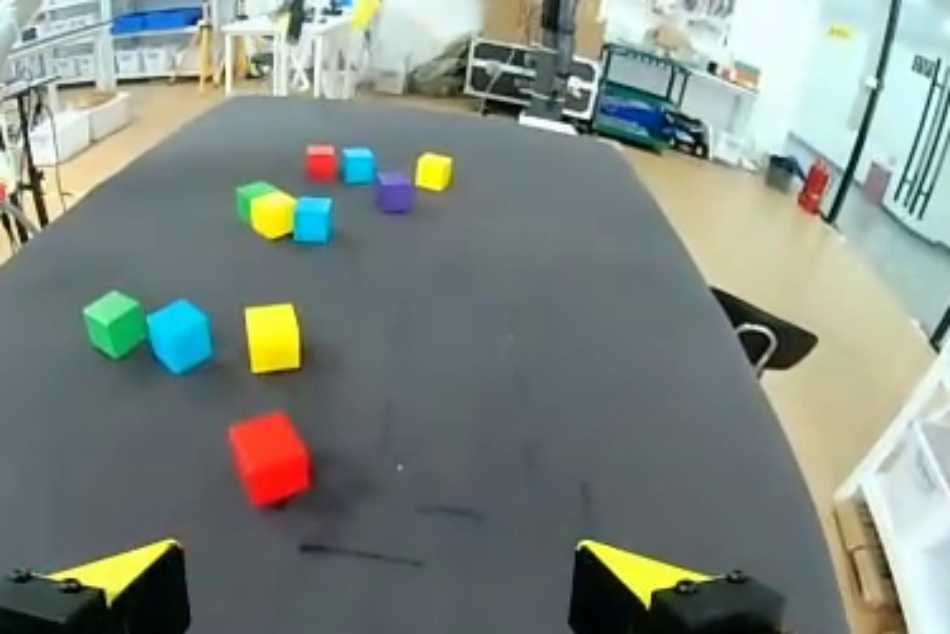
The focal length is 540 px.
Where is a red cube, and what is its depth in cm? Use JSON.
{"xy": [272, 457], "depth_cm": 24.4}
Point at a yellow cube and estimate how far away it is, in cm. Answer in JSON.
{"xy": [272, 323], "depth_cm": 32.0}
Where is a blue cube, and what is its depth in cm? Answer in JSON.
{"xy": [183, 343], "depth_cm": 31.0}
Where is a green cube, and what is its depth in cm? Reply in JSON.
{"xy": [115, 323], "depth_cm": 31.0}
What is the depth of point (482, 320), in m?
0.394
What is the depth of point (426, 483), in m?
0.278
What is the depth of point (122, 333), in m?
0.319
